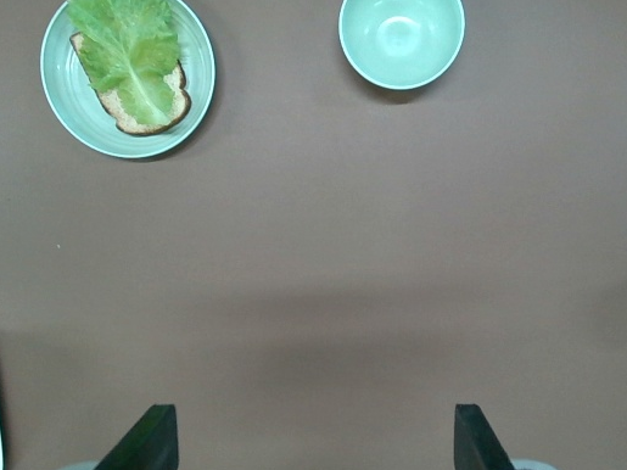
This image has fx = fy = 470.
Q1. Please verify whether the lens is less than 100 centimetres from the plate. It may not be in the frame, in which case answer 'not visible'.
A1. yes

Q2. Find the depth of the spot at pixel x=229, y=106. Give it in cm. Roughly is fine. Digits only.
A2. 58

